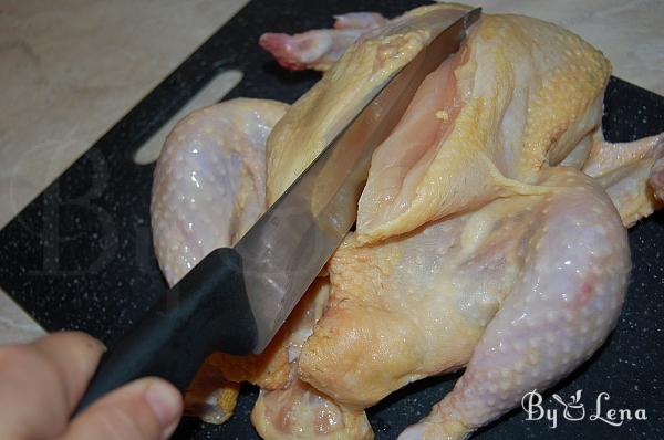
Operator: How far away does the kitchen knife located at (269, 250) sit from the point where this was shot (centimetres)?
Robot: 59.4
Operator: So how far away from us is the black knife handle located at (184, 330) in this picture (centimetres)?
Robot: 53.9
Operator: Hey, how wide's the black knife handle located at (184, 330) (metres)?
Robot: 0.030
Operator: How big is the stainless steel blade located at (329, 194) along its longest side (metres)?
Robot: 0.190
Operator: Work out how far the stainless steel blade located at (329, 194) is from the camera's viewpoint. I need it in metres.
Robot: 0.619
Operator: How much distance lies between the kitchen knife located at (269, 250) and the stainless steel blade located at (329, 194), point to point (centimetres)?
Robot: 4.5
